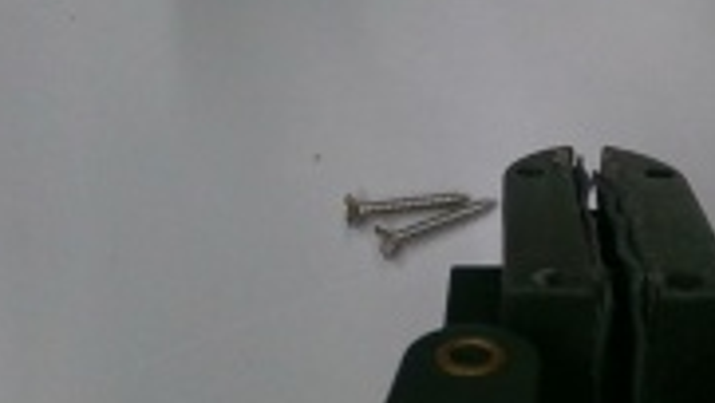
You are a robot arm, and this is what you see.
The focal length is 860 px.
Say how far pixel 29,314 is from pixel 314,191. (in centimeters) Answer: around 6.4 cm
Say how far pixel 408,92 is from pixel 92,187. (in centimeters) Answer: around 7.2 cm
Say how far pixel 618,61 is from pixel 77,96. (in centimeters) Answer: around 12.3 cm
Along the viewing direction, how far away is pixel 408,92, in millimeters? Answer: around 186 mm
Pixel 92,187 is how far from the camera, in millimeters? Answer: around 199 mm
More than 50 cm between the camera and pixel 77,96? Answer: nope
